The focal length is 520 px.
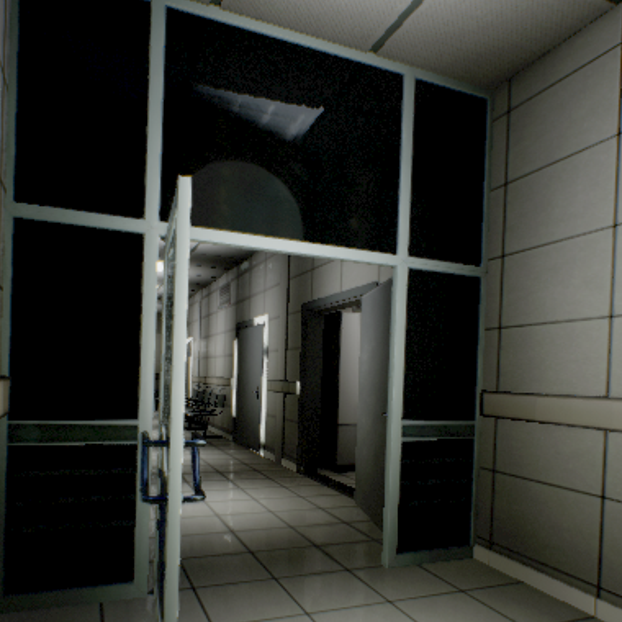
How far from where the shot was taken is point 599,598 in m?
2.68

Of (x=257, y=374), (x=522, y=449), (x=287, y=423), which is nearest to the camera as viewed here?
(x=522, y=449)

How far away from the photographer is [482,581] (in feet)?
10.1

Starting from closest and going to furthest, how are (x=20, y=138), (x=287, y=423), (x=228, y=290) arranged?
1. (x=20, y=138)
2. (x=287, y=423)
3. (x=228, y=290)

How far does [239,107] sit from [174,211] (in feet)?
4.15

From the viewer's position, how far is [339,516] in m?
4.50

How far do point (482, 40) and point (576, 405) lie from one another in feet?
7.33

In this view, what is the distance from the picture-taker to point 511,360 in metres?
3.49

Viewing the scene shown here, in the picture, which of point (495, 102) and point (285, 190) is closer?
point (285, 190)

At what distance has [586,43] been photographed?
3.30 meters

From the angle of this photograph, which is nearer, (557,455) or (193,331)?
(557,455)

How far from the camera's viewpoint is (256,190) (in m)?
3.21

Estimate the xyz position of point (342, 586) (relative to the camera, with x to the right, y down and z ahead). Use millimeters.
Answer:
(190, 1647, 2915)

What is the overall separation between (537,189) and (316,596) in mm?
2829

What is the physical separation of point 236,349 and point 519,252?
6.73 metres

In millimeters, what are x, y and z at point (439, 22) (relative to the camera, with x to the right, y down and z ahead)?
(726, -1608, 3286)

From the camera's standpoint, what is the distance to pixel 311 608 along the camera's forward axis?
261cm

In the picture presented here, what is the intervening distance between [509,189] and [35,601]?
378 cm

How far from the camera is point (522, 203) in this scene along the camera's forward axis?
3.59 m

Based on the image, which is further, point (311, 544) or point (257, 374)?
point (257, 374)

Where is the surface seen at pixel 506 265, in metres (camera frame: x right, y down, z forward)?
(1.31, -0.27, 3.65)

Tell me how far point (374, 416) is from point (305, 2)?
2954mm

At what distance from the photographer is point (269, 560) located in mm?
3299
